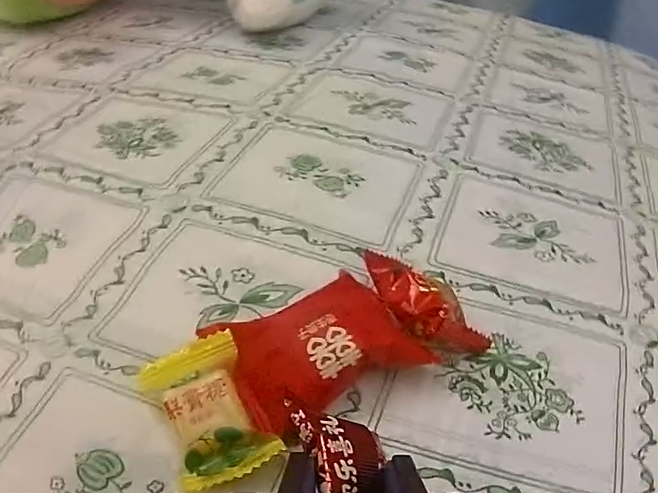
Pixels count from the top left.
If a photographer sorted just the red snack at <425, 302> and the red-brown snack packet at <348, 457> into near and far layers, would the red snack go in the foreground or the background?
The background.
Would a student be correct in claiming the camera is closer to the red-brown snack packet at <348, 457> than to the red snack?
Yes.
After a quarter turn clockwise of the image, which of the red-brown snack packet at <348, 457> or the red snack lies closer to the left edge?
The red-brown snack packet.
